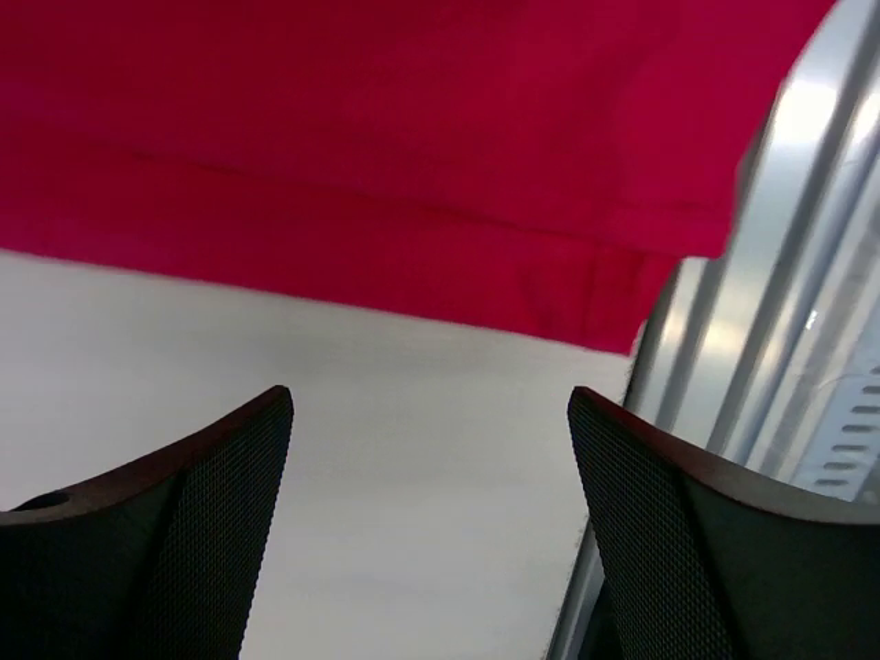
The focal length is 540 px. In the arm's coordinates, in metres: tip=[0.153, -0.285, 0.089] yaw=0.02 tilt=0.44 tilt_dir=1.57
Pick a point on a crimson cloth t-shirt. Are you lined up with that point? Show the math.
Crimson cloth t-shirt: pixel (492, 164)
Where the gripper would land: (429, 300)
Gap right in the image ≈ 0.022 m
Gap up in the image ≈ 0.055 m
Image right, in the arm's axes = (cos(yaw), sin(yaw)) = (cos(0.02), sin(0.02)) = (1.000, 0.020)
Image up, in the arm's axes = (-sin(yaw), cos(yaw)) = (-0.020, 1.000)
Move = gap right · image right + gap up · image up = 0.022 · (1.000, 0.020) + 0.055 · (-0.020, 1.000) = (0.021, 0.055) m
Target = tip + move = (0.153, -0.285) + (0.021, 0.055) = (0.174, -0.230) m
Length of the move = √(0.021² + 0.055²) = 0.059 m
Lined up (within 0.02 m)? 0.059 ≥ 0.02, so no
